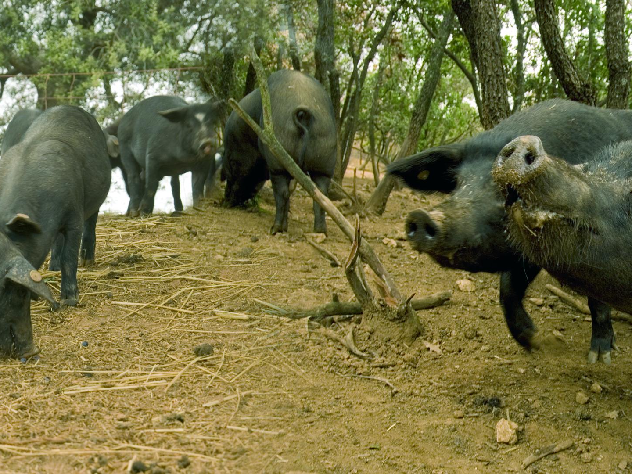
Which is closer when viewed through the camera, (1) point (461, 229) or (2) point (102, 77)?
(1) point (461, 229)

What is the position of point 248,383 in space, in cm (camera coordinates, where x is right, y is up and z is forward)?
(-32, -70, 362)

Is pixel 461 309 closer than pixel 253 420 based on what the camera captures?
No

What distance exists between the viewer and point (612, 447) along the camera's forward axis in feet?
10.7

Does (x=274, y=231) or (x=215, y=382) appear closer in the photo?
(x=215, y=382)

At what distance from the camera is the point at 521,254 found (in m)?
3.57

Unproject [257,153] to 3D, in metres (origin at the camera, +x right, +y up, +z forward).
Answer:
(-0.63, 0.89, 8.11)

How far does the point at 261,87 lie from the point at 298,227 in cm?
301

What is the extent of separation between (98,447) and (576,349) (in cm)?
290

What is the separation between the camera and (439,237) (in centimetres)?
343

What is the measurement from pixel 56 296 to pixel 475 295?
114 inches

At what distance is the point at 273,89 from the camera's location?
758 cm

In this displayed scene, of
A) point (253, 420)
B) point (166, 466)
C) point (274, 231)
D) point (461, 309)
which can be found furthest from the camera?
point (274, 231)

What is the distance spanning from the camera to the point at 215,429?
3042 millimetres

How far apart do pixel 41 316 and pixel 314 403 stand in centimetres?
215

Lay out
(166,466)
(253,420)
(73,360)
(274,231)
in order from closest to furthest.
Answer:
1. (166,466)
2. (253,420)
3. (73,360)
4. (274,231)

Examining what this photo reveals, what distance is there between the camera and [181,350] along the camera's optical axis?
13.4ft

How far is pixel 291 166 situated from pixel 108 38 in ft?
14.0

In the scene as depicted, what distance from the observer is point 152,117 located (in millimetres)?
8234

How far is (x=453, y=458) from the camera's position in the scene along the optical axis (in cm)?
304

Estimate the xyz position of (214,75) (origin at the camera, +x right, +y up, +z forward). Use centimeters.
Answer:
(-118, 189, 877)

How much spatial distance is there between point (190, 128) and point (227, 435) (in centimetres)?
551

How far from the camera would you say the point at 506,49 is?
31.9ft
